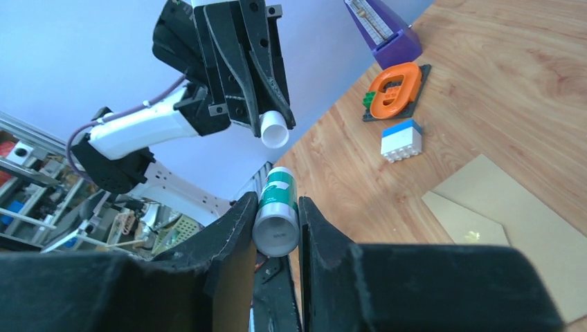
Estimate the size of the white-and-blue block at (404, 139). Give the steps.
Actual size ≈ 7.3 cm
Endpoints: (381, 147), (421, 134)
Apparent size = √((421 - 381)² + (147 - 134)²) = 42 px
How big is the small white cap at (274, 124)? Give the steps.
Actual size ≈ 2.7 cm
Endpoints: (274, 110), (275, 148)
Apparent size = √((275 - 274)² + (148 - 110)²) = 38 px
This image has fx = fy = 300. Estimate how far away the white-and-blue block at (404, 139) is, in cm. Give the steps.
Distance from the camera = focal length × actual size / apparent size = 300 × 7.3 / 42 = 52.1 cm
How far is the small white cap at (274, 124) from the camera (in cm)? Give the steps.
Distance from the camera = focal length × actual size / apparent size = 300 × 2.7 / 38 = 21.3 cm
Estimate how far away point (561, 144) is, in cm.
36.7
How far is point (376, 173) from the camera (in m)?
0.583
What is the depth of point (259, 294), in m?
0.659
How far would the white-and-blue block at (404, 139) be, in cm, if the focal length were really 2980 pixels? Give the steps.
Distance from the camera = focal length × actual size / apparent size = 2980 × 7.3 / 42 = 518.0 cm
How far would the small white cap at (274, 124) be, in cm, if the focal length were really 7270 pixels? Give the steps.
Distance from the camera = focal length × actual size / apparent size = 7270 × 2.7 / 38 = 516.6 cm
